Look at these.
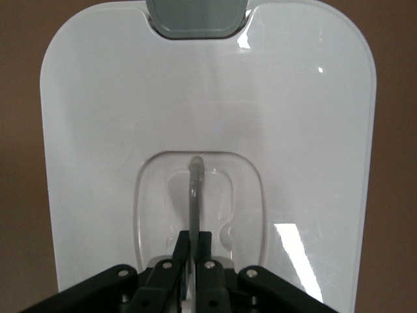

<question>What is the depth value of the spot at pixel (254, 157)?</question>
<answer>Maybe 167 mm.</answer>
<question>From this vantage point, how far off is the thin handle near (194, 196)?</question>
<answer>That's 168 mm.</answer>
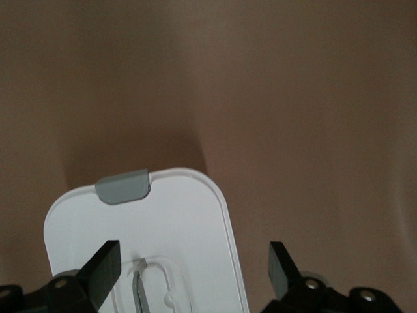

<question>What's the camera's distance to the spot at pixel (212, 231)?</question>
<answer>It's about 312 mm away.</answer>
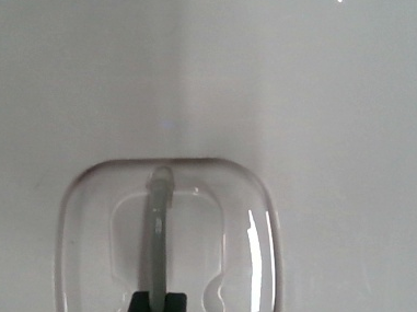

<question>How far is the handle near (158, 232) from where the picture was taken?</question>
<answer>Estimated at 173 mm.</answer>
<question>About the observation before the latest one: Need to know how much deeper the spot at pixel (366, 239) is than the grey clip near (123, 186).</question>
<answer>Roughly 175 mm.</answer>
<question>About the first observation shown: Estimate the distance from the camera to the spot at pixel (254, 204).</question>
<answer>It's about 172 mm away.</answer>
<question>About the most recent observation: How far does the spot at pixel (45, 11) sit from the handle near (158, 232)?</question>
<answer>~124 mm</answer>
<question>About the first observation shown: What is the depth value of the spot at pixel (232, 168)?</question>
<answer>Approximately 171 mm.</answer>
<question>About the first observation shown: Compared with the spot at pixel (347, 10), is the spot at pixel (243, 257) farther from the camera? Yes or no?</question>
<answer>No</answer>
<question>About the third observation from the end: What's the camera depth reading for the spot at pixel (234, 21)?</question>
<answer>It's 151 mm away.</answer>
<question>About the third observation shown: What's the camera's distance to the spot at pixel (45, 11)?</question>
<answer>Estimated at 207 mm.</answer>
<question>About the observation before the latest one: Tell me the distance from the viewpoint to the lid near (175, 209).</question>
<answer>Looks like 308 mm.</answer>
